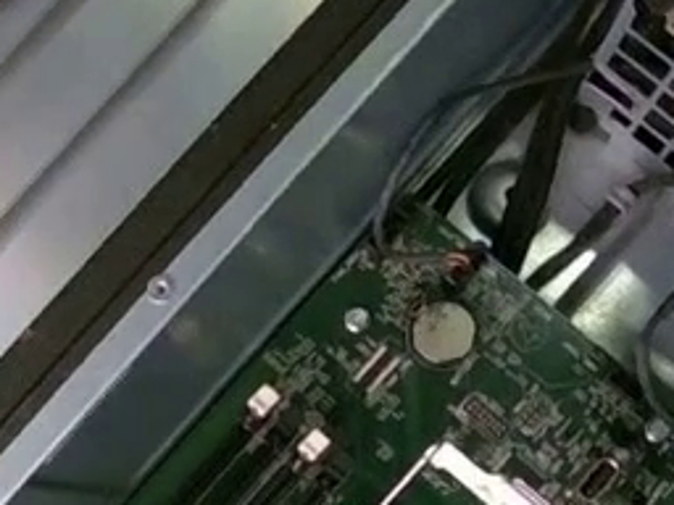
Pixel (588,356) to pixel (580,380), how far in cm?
0.8 cm
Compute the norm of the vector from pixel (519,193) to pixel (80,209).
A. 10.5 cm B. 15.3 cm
B.
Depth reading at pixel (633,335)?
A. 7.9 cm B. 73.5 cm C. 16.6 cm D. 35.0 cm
D.
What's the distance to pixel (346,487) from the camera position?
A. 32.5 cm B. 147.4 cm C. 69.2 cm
A.
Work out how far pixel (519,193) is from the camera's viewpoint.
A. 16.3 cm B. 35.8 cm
B.
